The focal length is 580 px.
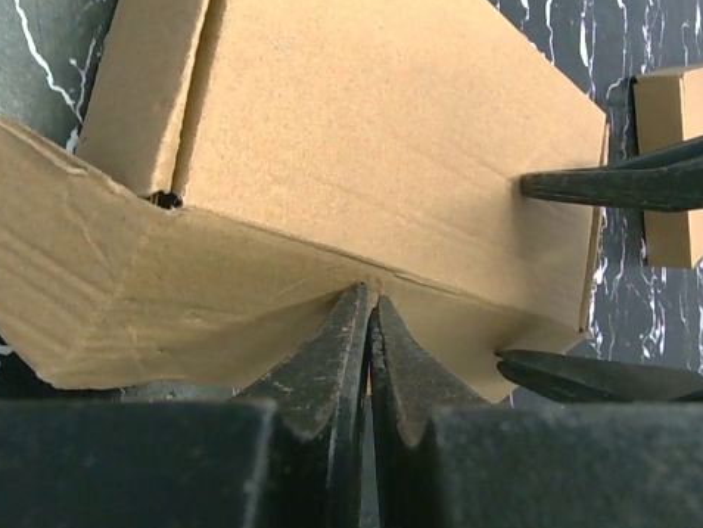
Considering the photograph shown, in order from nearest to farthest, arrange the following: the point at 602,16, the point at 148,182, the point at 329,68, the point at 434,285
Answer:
1. the point at 148,182
2. the point at 329,68
3. the point at 434,285
4. the point at 602,16

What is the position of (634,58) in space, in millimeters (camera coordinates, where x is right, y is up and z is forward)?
(198, 143, 387)

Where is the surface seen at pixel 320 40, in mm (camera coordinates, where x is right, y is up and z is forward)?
(-7, 50, 128)

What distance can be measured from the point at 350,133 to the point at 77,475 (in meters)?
0.112

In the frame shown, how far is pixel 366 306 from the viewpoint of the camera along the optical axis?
0.135 meters

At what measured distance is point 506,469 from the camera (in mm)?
32

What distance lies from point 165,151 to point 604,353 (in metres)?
0.333

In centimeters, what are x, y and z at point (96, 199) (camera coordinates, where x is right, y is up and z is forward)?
(-4.6, 1.2, 10.5)

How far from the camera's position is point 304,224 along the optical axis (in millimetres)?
125

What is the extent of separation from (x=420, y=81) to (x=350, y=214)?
4.5 centimetres

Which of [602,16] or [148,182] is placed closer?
[148,182]

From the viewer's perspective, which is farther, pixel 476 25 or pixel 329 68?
pixel 476 25

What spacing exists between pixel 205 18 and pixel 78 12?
2.04 inches

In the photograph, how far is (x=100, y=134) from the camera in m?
0.127

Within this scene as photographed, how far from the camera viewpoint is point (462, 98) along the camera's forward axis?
6.55 inches

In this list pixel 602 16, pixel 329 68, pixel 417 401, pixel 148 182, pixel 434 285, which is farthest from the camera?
pixel 602 16

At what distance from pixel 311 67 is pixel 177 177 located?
0.041 metres

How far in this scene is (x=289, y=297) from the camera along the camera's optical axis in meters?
0.136

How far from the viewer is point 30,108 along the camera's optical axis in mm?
136

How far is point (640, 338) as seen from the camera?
0.405 m

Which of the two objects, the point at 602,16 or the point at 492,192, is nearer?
the point at 492,192

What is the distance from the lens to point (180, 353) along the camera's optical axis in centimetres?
13.2

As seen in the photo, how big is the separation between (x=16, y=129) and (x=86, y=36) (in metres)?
0.044
